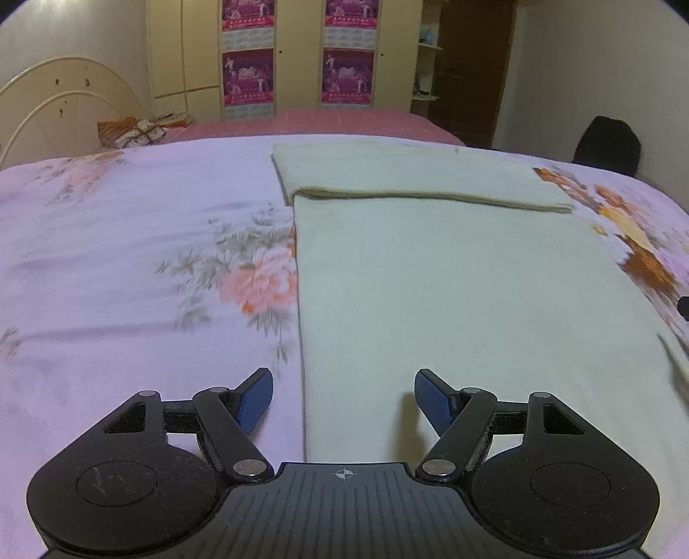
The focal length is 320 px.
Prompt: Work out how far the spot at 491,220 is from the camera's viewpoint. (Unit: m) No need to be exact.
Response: 0.31

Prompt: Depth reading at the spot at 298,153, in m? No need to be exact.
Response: 0.39

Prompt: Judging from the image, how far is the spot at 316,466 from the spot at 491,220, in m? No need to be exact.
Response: 0.31

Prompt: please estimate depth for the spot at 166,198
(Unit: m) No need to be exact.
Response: 0.30

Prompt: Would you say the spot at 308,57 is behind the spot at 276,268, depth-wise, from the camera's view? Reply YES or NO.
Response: YES

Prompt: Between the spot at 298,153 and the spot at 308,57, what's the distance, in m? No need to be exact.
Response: 2.14

